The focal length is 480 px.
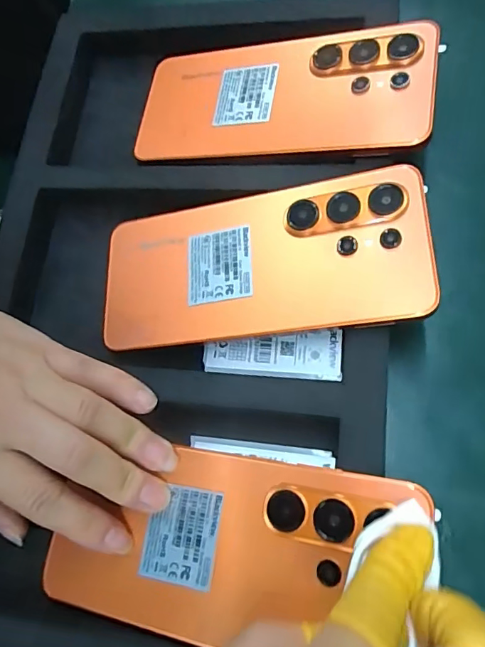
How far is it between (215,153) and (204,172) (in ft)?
0.049

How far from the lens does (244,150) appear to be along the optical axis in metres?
0.267

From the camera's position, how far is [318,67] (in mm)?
267

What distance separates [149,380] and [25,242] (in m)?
0.129

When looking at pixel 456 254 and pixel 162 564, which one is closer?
pixel 162 564

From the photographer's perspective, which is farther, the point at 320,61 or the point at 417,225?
the point at 320,61

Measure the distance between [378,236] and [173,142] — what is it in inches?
5.44

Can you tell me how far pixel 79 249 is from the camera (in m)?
0.290

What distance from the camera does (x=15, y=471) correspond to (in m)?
0.205

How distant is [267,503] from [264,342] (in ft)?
0.266

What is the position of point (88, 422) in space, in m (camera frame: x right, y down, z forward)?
(-0.067, 0.043, 0.210)

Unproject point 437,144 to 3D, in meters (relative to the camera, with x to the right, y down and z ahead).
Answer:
(0.116, -0.107, 0.288)

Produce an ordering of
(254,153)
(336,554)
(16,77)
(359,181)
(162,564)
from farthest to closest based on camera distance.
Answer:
1. (16,77)
2. (254,153)
3. (359,181)
4. (162,564)
5. (336,554)

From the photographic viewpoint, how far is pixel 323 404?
220 mm

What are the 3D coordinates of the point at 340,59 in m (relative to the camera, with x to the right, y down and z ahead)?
(0.054, -0.144, 0.262)

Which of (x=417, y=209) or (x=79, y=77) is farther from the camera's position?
(x=79, y=77)

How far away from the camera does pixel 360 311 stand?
22.3cm

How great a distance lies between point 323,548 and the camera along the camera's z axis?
193mm

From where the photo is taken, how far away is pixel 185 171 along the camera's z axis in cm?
27.3

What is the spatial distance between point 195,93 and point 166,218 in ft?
0.285

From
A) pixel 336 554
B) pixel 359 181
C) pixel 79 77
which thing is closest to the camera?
pixel 336 554

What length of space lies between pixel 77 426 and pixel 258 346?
9.7 centimetres

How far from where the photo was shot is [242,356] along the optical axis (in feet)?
0.831
